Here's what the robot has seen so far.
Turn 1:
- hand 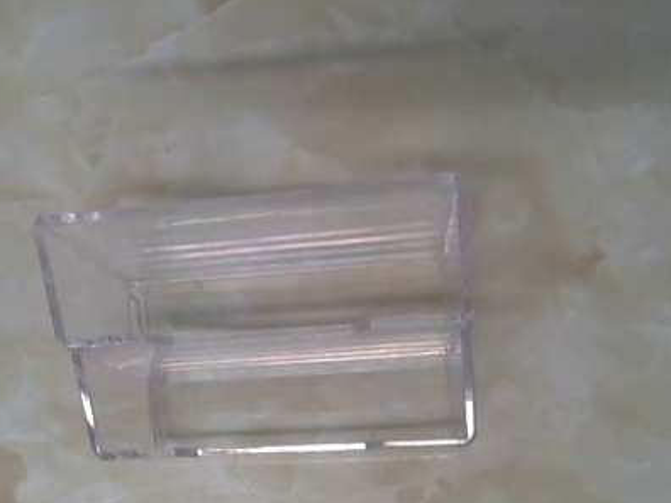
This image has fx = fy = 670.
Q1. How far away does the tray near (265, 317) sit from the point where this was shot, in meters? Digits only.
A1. 0.217

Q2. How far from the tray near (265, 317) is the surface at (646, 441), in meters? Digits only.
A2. 0.125

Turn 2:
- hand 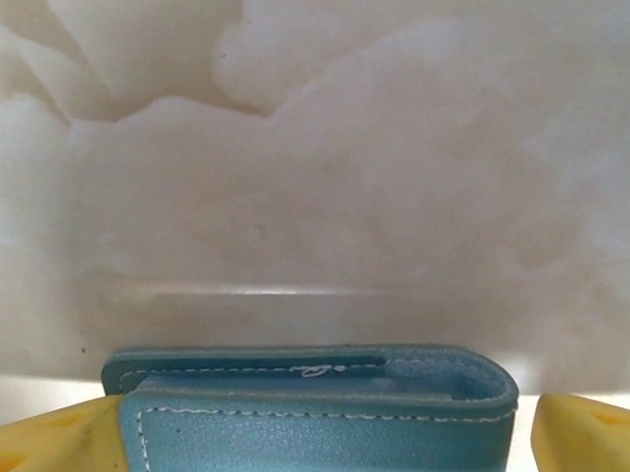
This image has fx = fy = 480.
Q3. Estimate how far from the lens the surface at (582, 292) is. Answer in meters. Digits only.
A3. 0.090

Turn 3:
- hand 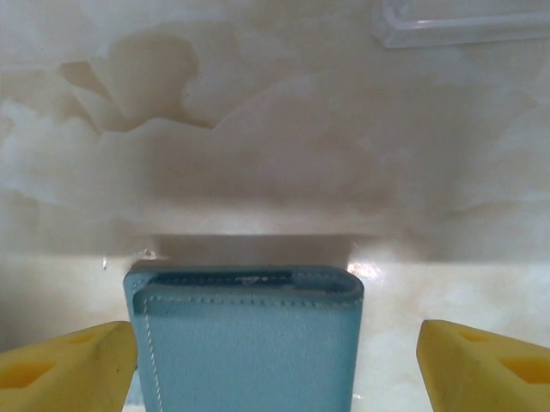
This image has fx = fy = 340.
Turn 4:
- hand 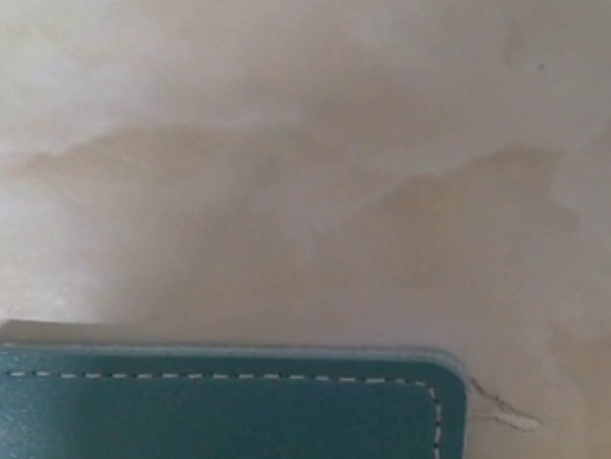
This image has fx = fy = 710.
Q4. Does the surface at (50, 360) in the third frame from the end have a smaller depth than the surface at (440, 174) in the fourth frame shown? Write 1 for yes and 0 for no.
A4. 0

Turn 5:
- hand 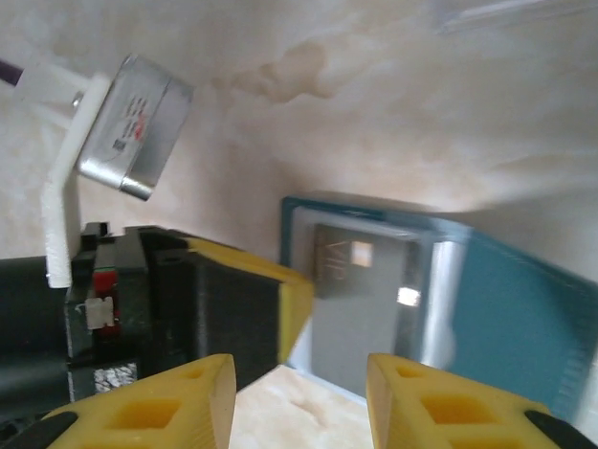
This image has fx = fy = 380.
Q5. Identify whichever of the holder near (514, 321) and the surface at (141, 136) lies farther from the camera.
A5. holder near (514, 321)

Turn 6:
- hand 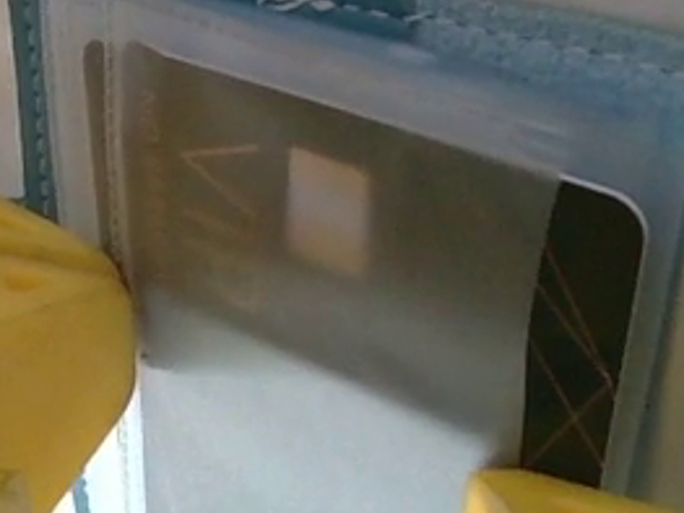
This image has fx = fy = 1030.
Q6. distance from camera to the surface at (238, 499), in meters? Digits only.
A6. 0.133

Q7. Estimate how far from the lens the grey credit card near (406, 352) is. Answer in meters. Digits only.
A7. 0.104

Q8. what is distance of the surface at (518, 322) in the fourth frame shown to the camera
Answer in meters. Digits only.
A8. 0.080

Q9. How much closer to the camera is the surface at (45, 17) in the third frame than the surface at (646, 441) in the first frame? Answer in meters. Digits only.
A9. 0.114

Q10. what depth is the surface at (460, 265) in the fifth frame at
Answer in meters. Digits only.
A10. 0.159

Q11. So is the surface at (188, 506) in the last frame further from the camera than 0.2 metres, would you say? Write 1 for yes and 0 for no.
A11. 0

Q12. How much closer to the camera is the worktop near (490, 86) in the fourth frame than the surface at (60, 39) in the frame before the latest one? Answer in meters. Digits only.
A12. 0.219

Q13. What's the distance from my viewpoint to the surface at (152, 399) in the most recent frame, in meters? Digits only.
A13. 0.135

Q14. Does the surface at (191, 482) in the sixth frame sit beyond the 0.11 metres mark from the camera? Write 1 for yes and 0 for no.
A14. 1

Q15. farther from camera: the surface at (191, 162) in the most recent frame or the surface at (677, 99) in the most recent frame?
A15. surface at (191, 162) in the most recent frame

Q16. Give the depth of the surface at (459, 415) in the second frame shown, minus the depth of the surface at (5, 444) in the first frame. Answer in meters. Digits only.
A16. -0.146

